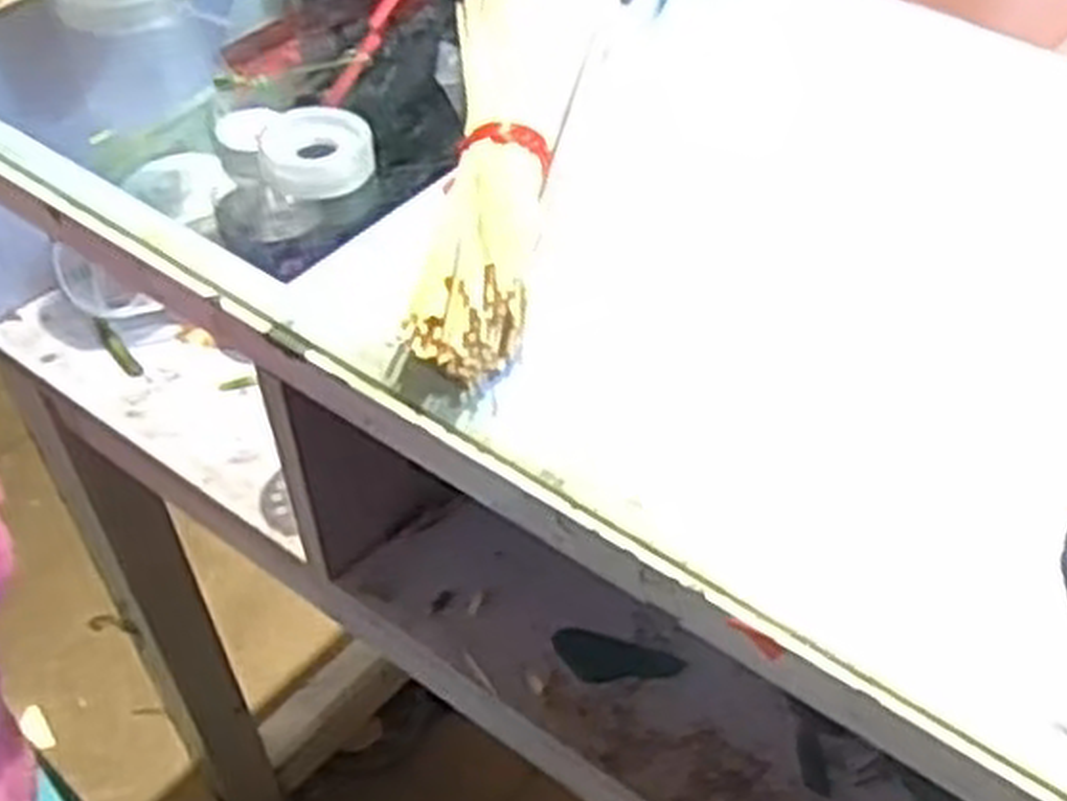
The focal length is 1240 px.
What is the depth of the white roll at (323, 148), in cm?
56.1
